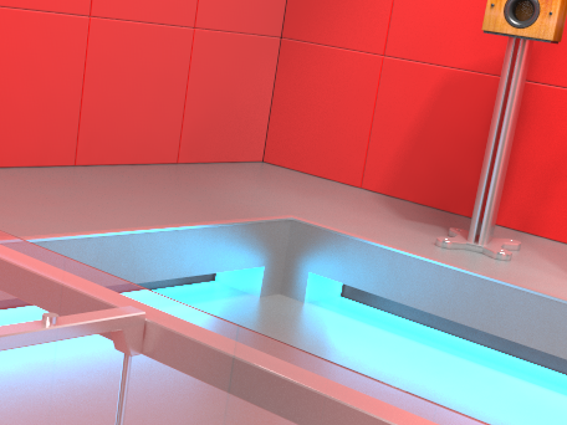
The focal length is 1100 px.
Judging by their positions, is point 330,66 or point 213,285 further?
point 330,66

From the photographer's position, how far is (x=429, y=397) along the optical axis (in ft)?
9.00

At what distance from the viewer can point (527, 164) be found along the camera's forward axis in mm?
3815

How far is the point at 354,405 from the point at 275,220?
9.22 ft

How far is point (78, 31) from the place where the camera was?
3671mm

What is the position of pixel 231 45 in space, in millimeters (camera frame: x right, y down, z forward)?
(-197, -630, 4254)

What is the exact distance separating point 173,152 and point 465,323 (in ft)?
4.92

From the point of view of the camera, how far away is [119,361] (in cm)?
60

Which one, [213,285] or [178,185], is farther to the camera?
[178,185]

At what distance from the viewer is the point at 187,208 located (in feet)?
11.0

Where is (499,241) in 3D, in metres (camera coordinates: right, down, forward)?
(0.67, 0.09, 3.47)

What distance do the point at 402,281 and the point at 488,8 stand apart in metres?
0.82

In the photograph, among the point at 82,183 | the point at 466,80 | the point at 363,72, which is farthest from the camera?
the point at 363,72

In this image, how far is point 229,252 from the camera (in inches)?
129

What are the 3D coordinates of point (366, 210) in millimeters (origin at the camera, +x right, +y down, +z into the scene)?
(282, -4, 3793)

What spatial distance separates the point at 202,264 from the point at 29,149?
0.82 meters

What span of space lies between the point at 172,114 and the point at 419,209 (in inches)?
38.1

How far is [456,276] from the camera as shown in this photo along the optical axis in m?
3.10

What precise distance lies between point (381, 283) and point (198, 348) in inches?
104

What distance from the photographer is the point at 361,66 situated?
4.23 meters

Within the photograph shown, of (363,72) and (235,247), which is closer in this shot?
(235,247)

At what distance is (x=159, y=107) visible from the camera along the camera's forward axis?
4035 mm

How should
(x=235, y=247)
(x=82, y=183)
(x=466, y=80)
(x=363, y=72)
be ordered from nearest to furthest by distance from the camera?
(x=235, y=247) < (x=82, y=183) < (x=466, y=80) < (x=363, y=72)
